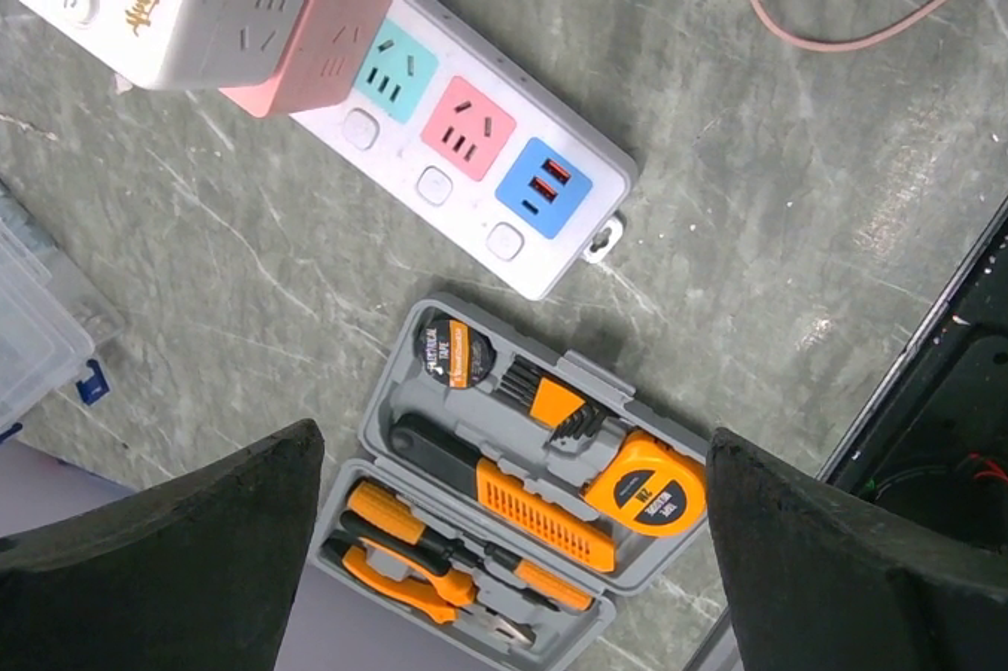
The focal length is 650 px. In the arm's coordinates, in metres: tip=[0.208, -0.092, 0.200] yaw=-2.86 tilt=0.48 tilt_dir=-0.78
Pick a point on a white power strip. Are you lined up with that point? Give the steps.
White power strip: pixel (469, 142)
Going straight down, the gripper lands at: (627, 225)
Gap right in the picture ≈ -0.068 m
Gap up in the picture ≈ 0.041 m
Picture right, in the arm's axes = (cos(yaw), sin(yaw)) = (cos(-2.86), sin(-2.86)) = (-0.961, -0.278)
Picture up, in the arm's axes = (-sin(yaw), cos(yaw)) = (0.278, -0.961)
Move = gap right * picture right + gap up * picture up = -0.068 * (-0.961, -0.278) + 0.041 * (0.278, -0.961) = (0.077, -0.020) m
Target = tip + move = (0.208, -0.092) + (0.077, -0.020) = (0.285, -0.112) m
Length of the move = sqrt(0.077^2 + (-0.020)^2) = 0.080 m
Lined up (within 0.02 m)? 0.080 >= 0.02, so no
